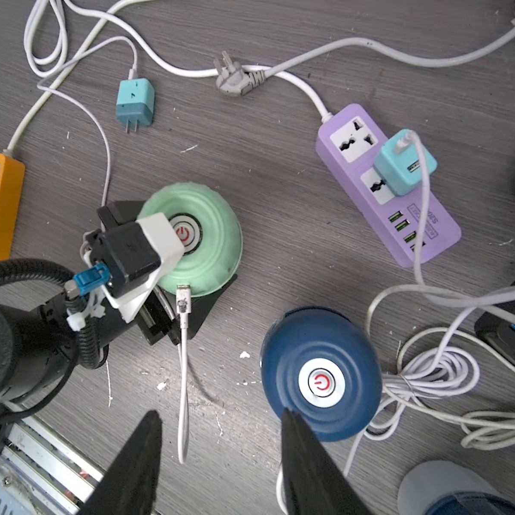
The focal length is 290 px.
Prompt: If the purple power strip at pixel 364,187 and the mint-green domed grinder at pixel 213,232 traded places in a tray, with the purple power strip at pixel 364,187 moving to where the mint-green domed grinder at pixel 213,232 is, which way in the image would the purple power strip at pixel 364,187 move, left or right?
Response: left

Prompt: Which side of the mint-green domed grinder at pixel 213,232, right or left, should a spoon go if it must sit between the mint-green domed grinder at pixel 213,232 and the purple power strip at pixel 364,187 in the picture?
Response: right

